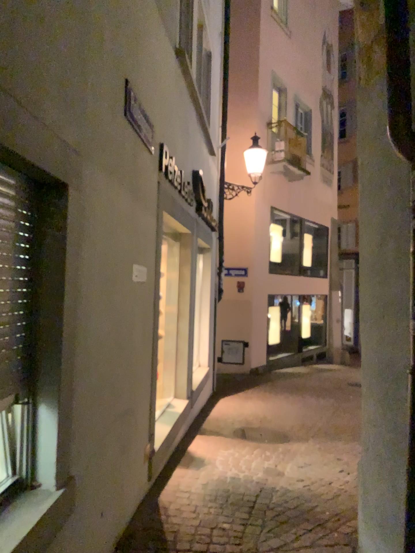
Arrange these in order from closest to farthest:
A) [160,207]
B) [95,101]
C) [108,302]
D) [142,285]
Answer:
[95,101]
[108,302]
[142,285]
[160,207]

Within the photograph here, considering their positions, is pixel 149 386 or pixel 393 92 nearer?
pixel 393 92

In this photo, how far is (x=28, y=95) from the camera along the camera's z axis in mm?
1427

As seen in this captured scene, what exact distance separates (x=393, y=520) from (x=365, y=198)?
1.54 meters

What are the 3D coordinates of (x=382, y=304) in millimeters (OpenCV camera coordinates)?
(882, 171, 2320)

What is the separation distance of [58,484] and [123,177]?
1558mm

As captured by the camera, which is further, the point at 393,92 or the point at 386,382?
the point at 386,382

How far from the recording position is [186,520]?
301cm

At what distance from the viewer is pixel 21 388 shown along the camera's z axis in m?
1.62

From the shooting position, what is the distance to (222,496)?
3398 mm

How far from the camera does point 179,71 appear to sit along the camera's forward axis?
428 centimetres

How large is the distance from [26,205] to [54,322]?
453 mm

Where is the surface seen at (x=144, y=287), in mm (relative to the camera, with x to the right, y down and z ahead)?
(-427, 116, 3195)

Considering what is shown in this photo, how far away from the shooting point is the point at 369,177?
2.43 m

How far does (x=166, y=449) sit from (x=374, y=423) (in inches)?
91.4

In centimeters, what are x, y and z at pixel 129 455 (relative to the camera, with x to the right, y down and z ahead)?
(-47, 114, 284)

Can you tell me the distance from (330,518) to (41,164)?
2.86 m

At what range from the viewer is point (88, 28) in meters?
1.91

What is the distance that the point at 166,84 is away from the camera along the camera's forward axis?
151 inches

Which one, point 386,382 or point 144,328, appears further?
point 144,328

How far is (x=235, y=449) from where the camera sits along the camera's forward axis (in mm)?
4516

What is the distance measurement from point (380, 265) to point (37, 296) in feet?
5.32

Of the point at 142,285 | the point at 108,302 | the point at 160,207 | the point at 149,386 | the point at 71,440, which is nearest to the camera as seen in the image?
the point at 71,440
